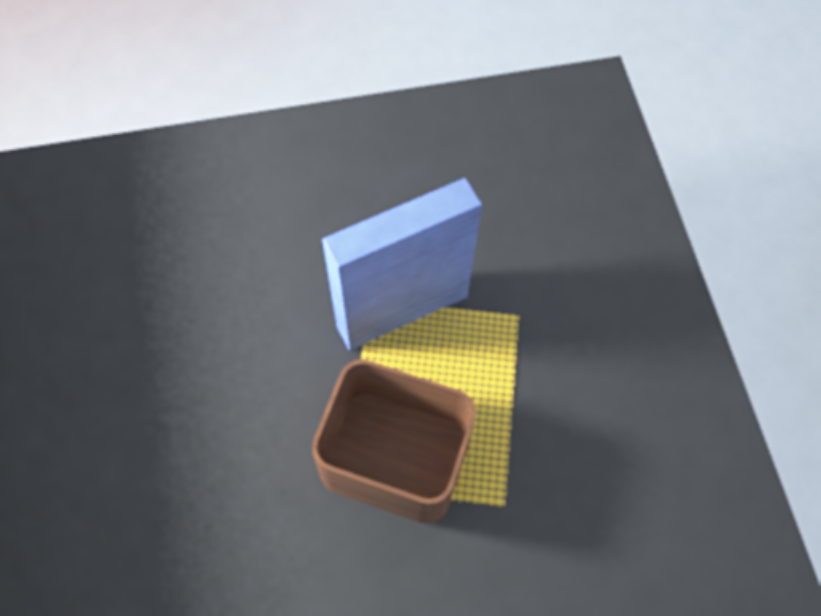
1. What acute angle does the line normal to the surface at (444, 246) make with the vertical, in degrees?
90
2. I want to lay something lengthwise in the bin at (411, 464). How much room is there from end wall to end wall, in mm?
165
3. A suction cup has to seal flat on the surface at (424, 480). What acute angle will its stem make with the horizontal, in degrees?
90
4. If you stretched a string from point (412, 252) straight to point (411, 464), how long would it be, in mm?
289
